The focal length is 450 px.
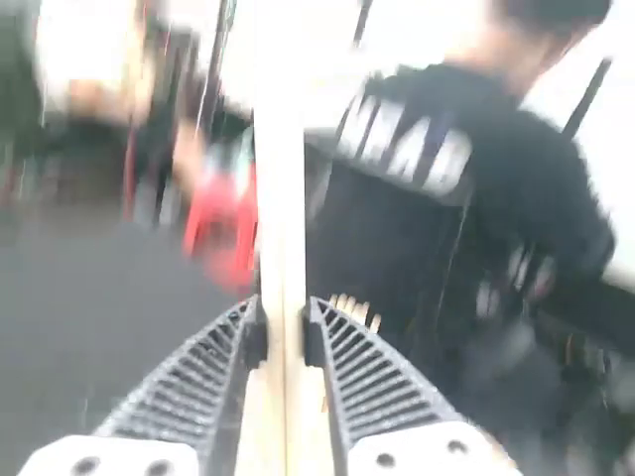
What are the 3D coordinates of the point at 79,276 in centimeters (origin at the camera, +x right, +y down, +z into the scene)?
(-30.8, 4.7, 56.3)

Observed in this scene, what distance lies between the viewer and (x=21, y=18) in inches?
59.69

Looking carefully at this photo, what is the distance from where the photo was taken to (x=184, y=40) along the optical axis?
194.3 centimetres

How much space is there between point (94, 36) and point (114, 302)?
1512 mm

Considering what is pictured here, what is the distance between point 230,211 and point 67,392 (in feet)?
4.604

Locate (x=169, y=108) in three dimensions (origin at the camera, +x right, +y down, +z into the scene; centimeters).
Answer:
(-70.1, -58.1, 200.9)

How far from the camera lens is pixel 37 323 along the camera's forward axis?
1.557 ft

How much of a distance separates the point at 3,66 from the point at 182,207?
858 mm

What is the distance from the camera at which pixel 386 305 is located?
74.3 cm

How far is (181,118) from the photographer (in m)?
2.058

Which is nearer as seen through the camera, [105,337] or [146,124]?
[105,337]

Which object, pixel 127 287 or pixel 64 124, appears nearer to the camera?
pixel 127 287

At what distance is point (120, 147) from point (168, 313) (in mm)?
1631

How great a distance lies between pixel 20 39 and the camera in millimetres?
1542

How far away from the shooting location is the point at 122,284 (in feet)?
1.883

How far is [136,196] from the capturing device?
207.4 cm

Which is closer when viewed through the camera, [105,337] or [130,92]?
[105,337]
